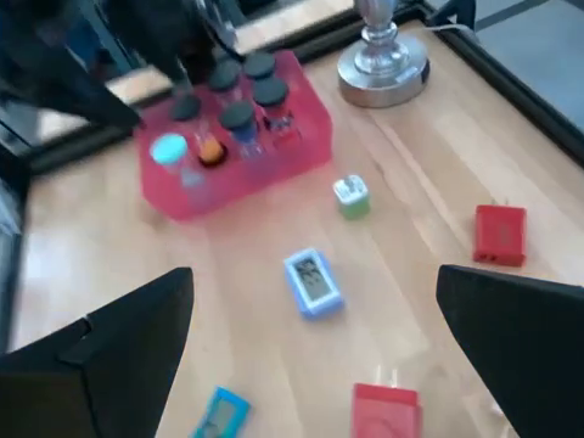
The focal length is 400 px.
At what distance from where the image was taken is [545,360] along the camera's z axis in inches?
2.81

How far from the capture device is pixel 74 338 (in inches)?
2.55

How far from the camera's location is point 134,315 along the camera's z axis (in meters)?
0.073

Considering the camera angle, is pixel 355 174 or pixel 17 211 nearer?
pixel 355 174

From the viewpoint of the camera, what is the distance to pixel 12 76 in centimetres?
23.0

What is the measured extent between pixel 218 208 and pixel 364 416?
1.084 ft

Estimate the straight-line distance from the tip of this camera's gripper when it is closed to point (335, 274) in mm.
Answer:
337

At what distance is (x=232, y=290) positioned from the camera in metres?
0.461

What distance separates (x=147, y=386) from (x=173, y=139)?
44.2 centimetres

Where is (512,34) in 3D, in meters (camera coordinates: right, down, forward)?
(1.002, -0.836, 1.791)

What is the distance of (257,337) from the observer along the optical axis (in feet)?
1.387

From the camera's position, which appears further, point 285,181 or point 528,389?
point 285,181

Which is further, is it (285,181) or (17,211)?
(17,211)

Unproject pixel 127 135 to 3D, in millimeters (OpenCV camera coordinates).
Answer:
(-282, -143, 669)

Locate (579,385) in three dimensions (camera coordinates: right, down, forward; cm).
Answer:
(4.7, 2.7, 6.5)

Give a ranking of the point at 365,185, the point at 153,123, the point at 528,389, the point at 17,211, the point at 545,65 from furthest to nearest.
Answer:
the point at 545,65 → the point at 17,211 → the point at 153,123 → the point at 365,185 → the point at 528,389

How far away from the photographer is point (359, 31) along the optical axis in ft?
2.133

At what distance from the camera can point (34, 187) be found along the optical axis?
0.663m

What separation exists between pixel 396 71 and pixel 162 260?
0.403m

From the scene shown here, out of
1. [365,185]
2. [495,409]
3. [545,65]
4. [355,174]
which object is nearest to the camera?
[495,409]

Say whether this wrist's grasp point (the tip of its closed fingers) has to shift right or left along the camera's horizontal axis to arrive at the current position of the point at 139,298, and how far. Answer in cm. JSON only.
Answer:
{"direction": "left", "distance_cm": 4.1}

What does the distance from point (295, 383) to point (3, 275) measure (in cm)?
47.2

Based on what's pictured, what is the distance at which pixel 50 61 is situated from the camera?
0.236m

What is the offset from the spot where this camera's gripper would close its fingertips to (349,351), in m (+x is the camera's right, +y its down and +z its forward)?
(0.049, 0.112, 0.283)

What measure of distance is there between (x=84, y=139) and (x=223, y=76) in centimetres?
30.7

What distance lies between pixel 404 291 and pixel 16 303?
1.678 ft

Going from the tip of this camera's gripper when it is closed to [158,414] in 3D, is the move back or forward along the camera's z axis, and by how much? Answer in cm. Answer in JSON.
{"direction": "back", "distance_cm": 2.6}
